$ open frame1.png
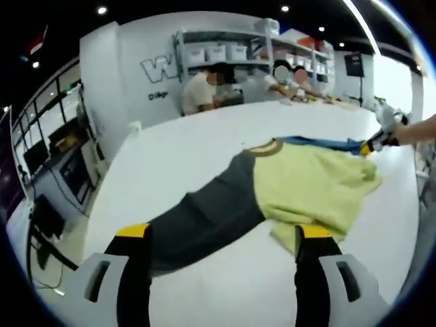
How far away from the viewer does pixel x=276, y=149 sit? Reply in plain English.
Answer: Pixel x=276, y=149 lies at roughly 38.8 centimetres from the camera.
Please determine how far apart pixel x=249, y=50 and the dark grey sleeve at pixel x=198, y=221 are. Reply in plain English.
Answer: Straight-line distance, pixel x=249, y=50 to the dark grey sleeve at pixel x=198, y=221: 331.8 centimetres.
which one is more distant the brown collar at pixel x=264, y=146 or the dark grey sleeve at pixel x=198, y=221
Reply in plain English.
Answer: From the camera's viewpoint, the farther of the brown collar at pixel x=264, y=146 and the dark grey sleeve at pixel x=198, y=221 is the brown collar.
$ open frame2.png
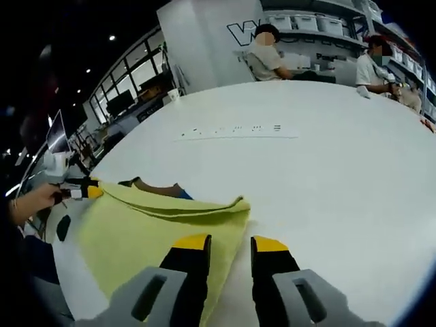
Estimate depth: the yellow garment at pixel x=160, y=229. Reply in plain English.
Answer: Along the camera's viewing axis, the yellow garment at pixel x=160, y=229 is 16.2 centimetres out.
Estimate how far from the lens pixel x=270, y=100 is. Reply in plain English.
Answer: The range from the camera to pixel x=270, y=100 is 40.7 centimetres.
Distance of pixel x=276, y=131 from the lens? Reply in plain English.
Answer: Seen from the camera, pixel x=276, y=131 lies at a depth of 26.7 centimetres.
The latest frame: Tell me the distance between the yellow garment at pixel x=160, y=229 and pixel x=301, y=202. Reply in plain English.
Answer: The distance from the yellow garment at pixel x=160, y=229 to pixel x=301, y=202 is 17.8 centimetres.
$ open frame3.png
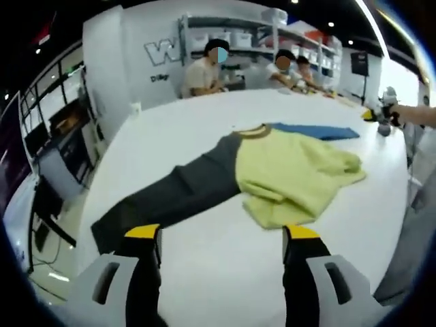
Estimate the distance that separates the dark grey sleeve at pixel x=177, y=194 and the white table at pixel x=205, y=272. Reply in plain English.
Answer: The actual distance between the dark grey sleeve at pixel x=177, y=194 and the white table at pixel x=205, y=272 is close to 15.3 centimetres.
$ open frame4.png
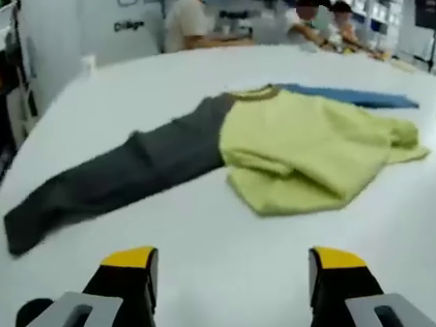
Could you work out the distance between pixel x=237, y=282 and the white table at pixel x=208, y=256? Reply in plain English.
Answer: Taking depth into account, pixel x=237, y=282 and the white table at pixel x=208, y=256 are 3.4 centimetres apart.
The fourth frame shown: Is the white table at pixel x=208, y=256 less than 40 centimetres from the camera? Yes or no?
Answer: yes
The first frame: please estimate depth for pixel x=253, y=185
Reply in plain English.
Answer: The estimated depth of pixel x=253, y=185 from the camera is 28.2 centimetres.
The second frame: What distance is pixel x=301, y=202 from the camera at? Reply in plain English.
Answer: From where the picture was taken, pixel x=301, y=202 is about 14.9 centimetres away.
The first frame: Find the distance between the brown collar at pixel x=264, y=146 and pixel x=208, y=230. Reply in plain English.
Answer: Going straight from the brown collar at pixel x=264, y=146 to pixel x=208, y=230 covers 29.9 centimetres.
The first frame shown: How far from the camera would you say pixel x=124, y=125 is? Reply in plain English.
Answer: The depth of pixel x=124, y=125 is 189.6 centimetres.
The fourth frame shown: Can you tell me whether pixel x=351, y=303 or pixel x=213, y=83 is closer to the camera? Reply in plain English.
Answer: Of pixel x=351, y=303 and pixel x=213, y=83, the lower depth value goes to pixel x=351, y=303.
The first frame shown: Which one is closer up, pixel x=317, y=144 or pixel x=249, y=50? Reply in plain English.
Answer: Pixel x=317, y=144 and pixel x=249, y=50 differ in depth, and the closer of them is pixel x=317, y=144.
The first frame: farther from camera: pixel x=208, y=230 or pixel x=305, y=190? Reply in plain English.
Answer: Depth comparison of pixel x=208, y=230 and pixel x=305, y=190: the farther is pixel x=305, y=190.
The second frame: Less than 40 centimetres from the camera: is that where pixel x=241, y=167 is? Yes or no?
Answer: yes
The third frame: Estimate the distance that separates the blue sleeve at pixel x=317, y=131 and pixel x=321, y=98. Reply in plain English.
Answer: The actual distance between the blue sleeve at pixel x=317, y=131 and pixel x=321, y=98 is close to 81.0 centimetres.
